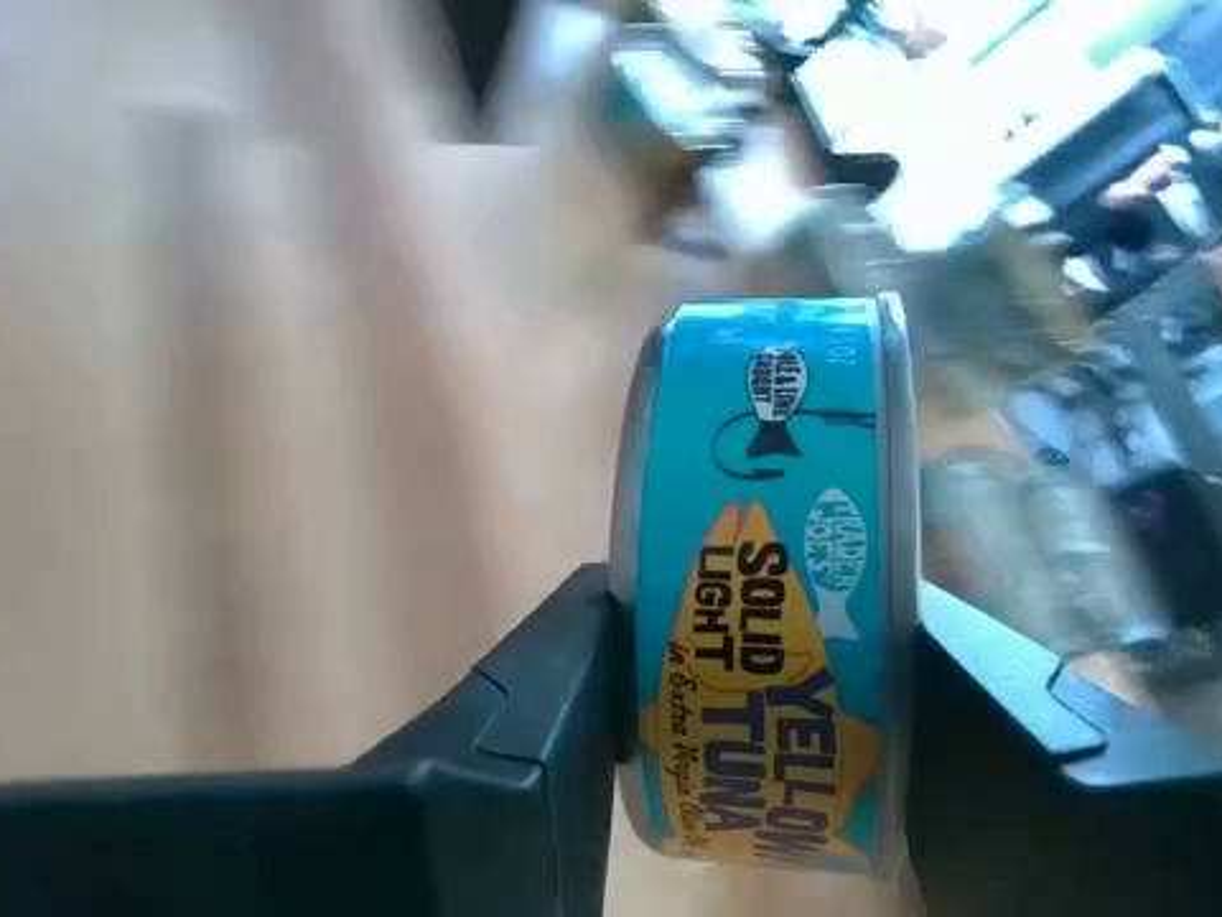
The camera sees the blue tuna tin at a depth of 9 centimeters.
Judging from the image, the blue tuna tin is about 7 centimeters long.
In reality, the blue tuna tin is 3 centimeters wide.
